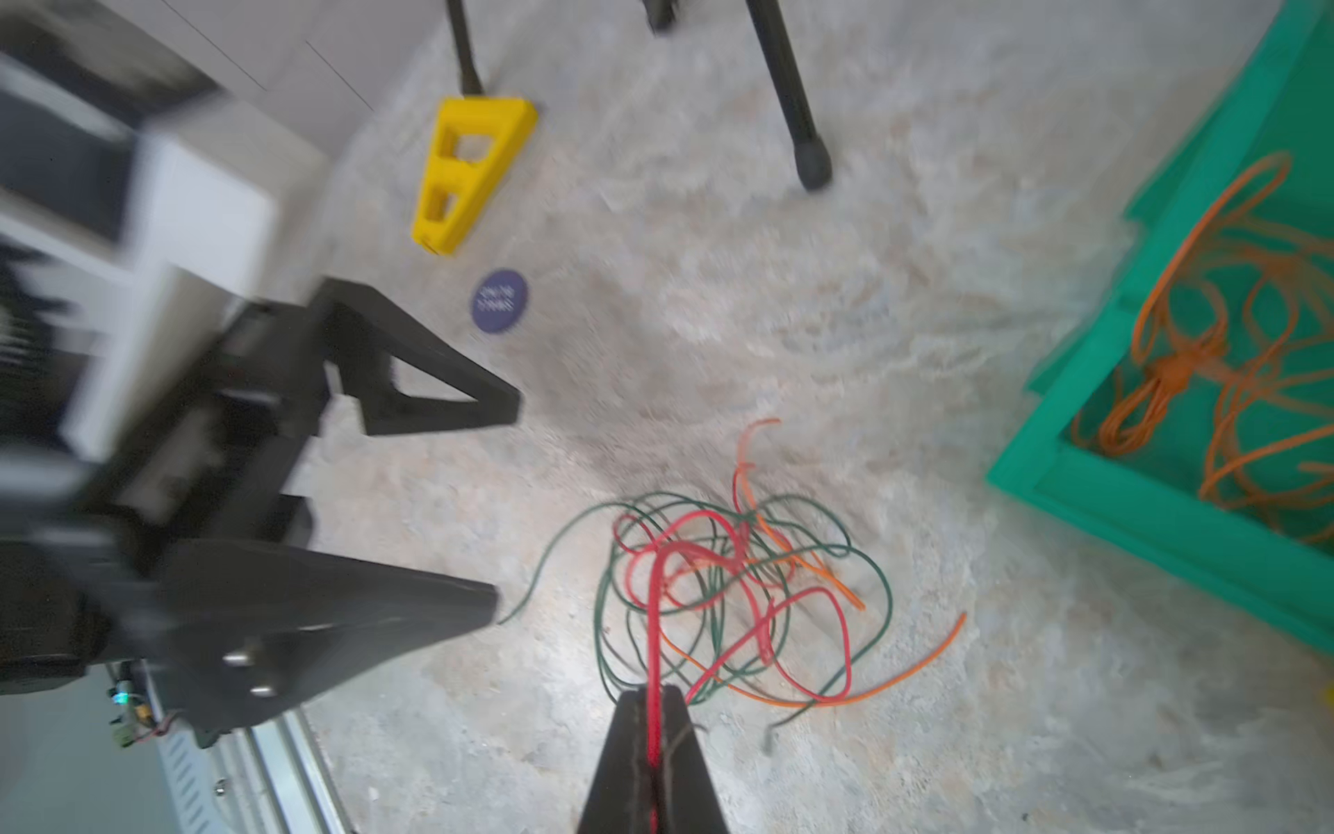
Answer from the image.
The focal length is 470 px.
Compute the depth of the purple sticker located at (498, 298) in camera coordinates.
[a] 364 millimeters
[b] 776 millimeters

a

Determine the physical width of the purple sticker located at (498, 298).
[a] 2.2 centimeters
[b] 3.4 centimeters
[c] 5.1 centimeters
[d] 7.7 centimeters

c

